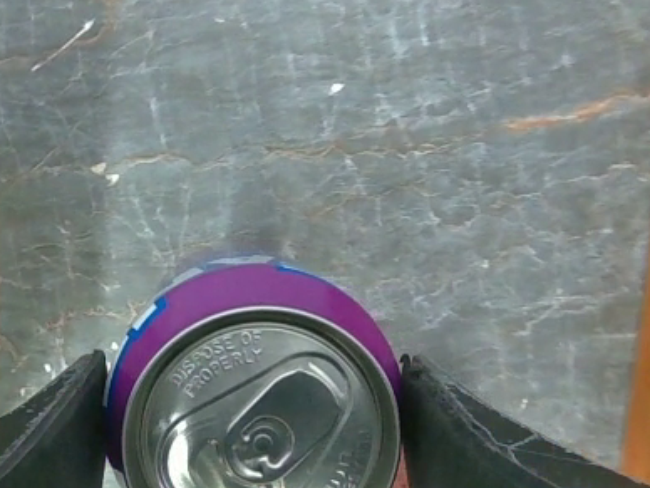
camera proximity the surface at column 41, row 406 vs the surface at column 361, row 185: surface at column 41, row 406
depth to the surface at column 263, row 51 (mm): 292
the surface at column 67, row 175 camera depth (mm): 278
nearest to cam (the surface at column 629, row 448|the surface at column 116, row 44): surface at column 116, row 44
